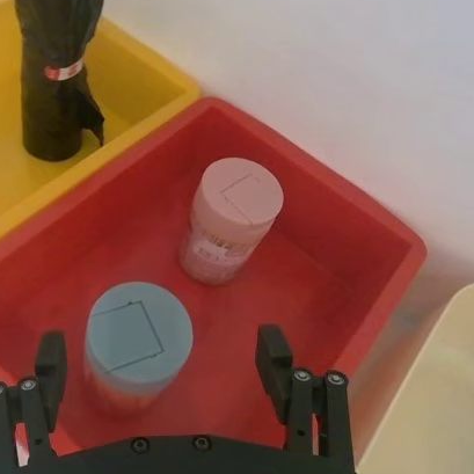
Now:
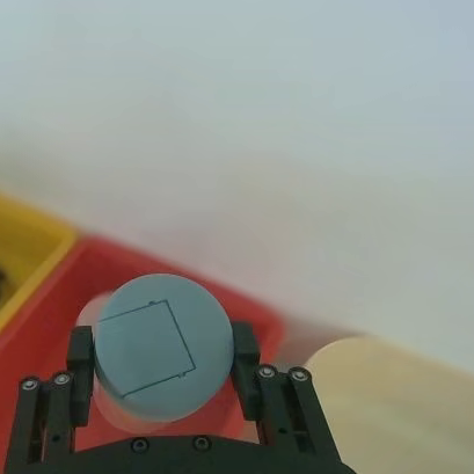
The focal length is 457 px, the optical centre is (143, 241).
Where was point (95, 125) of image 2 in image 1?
out of view
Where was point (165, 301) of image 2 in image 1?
moved
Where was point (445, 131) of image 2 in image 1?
out of view
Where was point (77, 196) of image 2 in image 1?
[221, 39]
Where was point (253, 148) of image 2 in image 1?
out of view
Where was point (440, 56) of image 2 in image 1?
out of view
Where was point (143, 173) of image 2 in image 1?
[337, 16]
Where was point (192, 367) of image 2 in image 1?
moved
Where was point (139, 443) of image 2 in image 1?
on the gripper
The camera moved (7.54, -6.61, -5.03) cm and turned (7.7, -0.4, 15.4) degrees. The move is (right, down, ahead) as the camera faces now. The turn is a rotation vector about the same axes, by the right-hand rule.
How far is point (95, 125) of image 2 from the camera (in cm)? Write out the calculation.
Match in image 1: out of view, so can't triangulate
Estimated depth ≈ 30.0 cm
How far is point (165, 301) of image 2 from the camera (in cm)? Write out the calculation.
Match in image 1: it moved, so can't triangulate
Estimated depth ≈ 17.0 cm
